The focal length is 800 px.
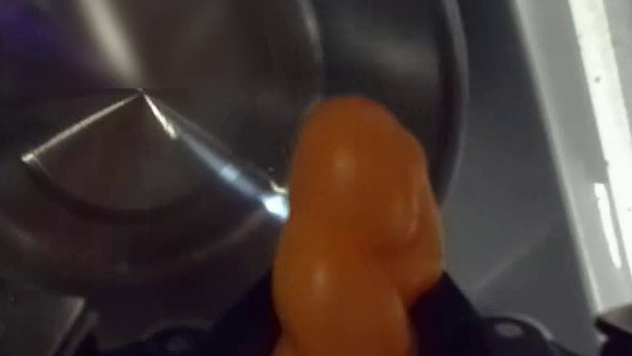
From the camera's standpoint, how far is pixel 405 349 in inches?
5.55

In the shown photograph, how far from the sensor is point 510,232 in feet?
0.697

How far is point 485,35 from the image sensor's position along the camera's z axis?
0.193m

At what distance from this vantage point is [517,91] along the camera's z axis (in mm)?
197

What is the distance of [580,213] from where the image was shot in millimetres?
214

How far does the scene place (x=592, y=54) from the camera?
0.204 m

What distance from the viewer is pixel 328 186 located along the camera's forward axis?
0.139 m

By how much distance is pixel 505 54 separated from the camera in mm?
193

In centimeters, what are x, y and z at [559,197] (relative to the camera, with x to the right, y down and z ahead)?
(6.0, 0.5, 21.0)

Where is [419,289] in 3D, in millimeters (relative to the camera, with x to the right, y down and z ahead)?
(18, 20, 148)

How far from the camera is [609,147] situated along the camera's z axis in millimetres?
214

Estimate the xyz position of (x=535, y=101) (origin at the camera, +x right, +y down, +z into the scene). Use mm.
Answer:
(51, -18, 197)

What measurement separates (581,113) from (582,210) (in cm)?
2.7
